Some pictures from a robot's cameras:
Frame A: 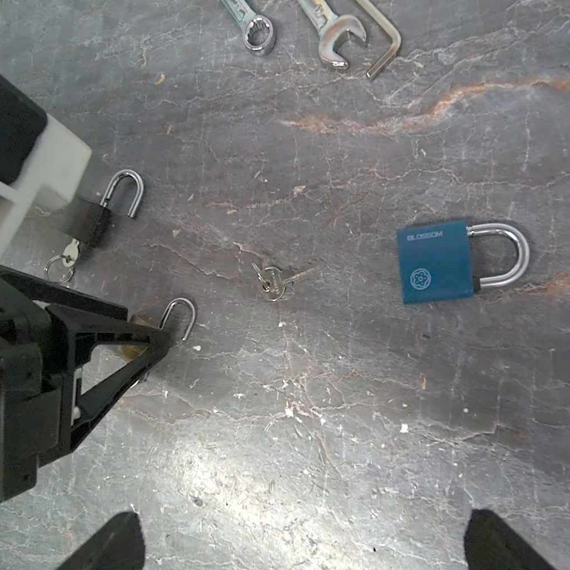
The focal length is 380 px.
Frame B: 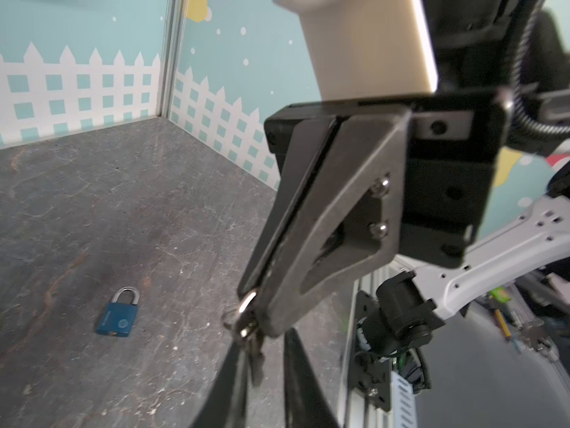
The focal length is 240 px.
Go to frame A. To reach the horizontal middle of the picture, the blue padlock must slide left.
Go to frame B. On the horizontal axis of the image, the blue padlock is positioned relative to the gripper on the left.
